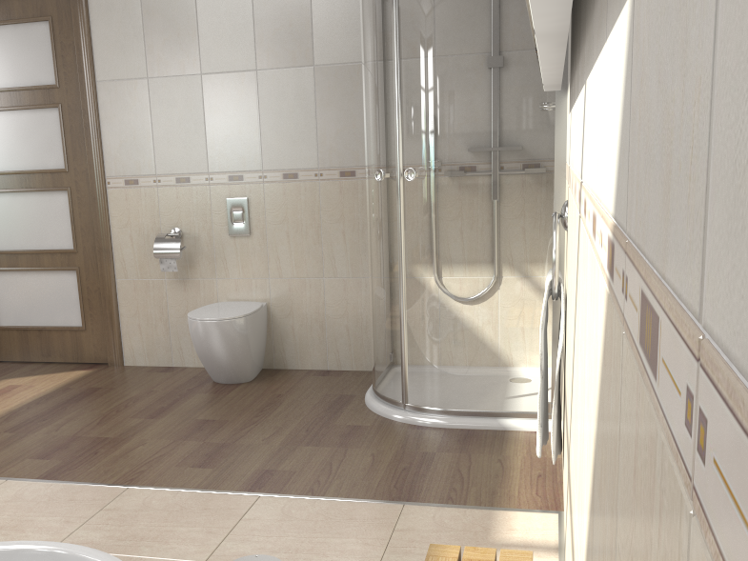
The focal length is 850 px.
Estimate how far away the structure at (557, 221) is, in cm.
277.9
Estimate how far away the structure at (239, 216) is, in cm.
449.3
